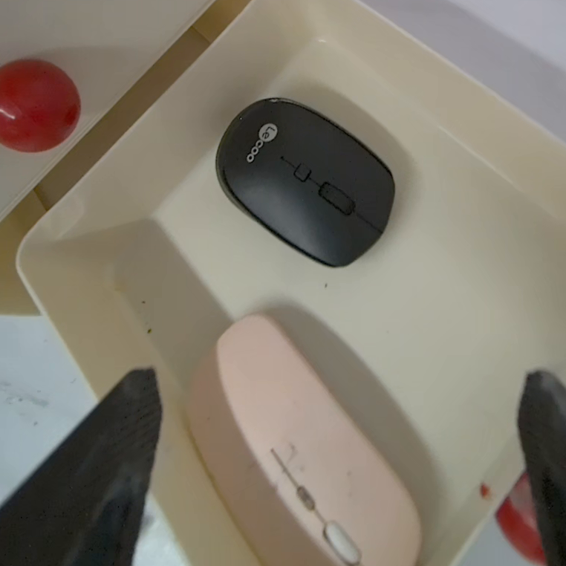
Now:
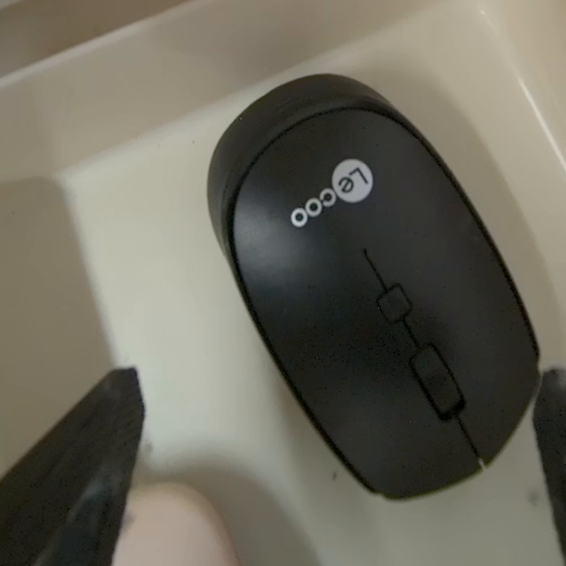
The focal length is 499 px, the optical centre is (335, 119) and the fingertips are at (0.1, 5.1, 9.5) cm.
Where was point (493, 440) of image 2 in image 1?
[381, 219]
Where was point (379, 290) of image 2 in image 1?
[293, 170]
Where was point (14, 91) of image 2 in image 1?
[119, 151]
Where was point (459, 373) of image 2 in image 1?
[346, 190]
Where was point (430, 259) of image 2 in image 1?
[316, 148]
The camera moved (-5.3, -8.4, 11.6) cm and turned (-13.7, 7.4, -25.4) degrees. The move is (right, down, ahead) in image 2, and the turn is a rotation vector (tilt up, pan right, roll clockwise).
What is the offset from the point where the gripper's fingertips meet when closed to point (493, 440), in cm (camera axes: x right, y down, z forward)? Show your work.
Same point in image 1: (381, 219)
Lens distortion: small
Corrected for the turn = (381, 219) rotated by (13.7, -7.4, 25.4) degrees = (297, 98)
Disparity in y = 98 - 440 = -342 px
Pixels from centre = 98 - 119 = -21 px
Depth = (focal length * move down - pixels from centre * move ahead) / disparity = (499 * (-8.4) - (-21) * 11.6) / (-342) = (-4191.6 - (-243.6)) / (-342) = -3948 / (-342) = 11.5 cm
Right of the camera ≈ 3.6 cm
Down from the camera ≈ 6.9 cm
From the fingertips = (right, down, depth) - fingertips = (3.6, 6.9, 11.5) - (0.1, 5.1, 9.5) = (3.5, 1.8, 2.0) cm
Would the fingertips close on that exact spot? no
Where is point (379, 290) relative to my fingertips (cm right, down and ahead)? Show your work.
Same point in image 1: (293, 170)
Lens distortion: small
Corrected for the turn = (293, 170) rotated by (13.7, -7.4, 25.4) degrees = (236, 15)
Disparity in y = 15 - 290 = -275 px
Pixels from centre = 15 - 119 = -104 px
Depth = (focal length * move down - pixels from centre * move ahead) / disparity = (499 * (-8.4) - (-104) * 11.6) / (-275) = (-4191.6 - (-1206.4)) / (-275) = -2985.2 / (-275) = 10.9 cm
Right of the camera ≈ 0.9 cm
Down from the camera ≈ 3.5 cm
From the fingertips = (right, down, depth) - fingertips = (0.9, 3.5, 10.9) - (0.1, 5.1, 9.5) = (0.8, -1.6, 1.4) cm
Would the fingertips close on that exact spot? no
